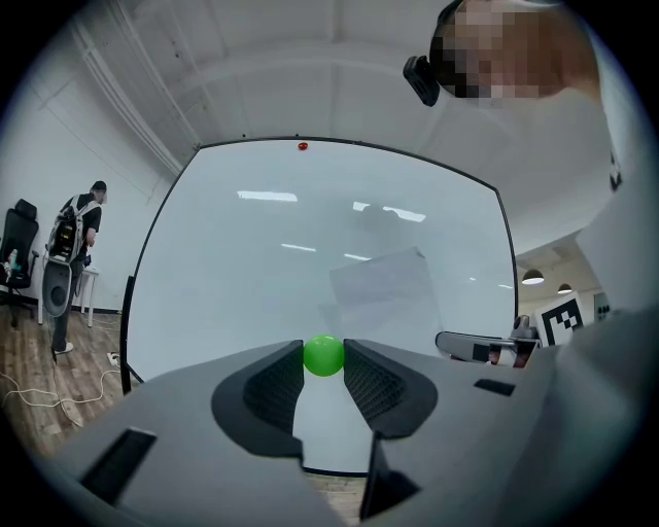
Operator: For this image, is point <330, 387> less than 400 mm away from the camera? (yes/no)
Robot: Yes
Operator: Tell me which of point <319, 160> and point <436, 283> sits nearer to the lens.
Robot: Point <436, 283>
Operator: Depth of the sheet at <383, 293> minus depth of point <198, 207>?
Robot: About -63 mm
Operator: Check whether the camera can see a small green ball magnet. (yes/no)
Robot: Yes
